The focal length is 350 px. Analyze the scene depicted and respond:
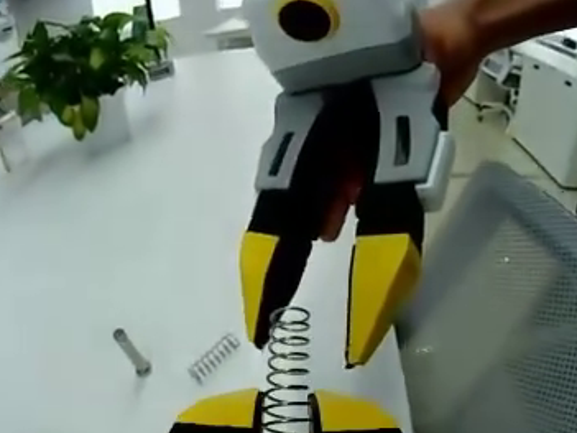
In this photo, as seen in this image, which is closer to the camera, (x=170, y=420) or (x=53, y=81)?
(x=170, y=420)

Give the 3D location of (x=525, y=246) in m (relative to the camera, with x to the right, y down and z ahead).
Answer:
(0.174, 0.020, 0.213)

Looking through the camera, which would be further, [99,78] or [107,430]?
[99,78]

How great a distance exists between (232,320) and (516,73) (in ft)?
9.813

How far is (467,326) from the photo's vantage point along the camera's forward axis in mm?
264

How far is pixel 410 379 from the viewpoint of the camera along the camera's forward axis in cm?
30.1

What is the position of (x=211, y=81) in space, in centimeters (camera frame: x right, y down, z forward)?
(-26.2, -45.9, 109.9)

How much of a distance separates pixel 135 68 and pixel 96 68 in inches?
3.89

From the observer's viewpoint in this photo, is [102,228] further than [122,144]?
No

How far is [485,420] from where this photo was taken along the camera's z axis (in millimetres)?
228

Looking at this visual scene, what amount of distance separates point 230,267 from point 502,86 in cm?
294.5

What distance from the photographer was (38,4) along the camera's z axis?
3.958 m

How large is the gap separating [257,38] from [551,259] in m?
0.230

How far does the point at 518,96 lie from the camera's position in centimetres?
213.6

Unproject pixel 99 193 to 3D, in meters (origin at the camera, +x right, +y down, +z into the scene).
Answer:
(-0.330, -0.043, 0.543)

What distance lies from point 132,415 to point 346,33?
1.011 ft

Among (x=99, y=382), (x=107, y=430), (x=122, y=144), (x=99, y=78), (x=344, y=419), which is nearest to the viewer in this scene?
(x=344, y=419)

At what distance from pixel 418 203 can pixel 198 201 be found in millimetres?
408

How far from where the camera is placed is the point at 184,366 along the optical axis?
0.278 meters

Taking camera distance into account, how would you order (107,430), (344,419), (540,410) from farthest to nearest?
(107,430)
(540,410)
(344,419)

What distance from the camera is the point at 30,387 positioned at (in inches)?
9.74

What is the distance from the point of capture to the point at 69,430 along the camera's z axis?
21.8 centimetres

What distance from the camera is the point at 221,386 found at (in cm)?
26.2
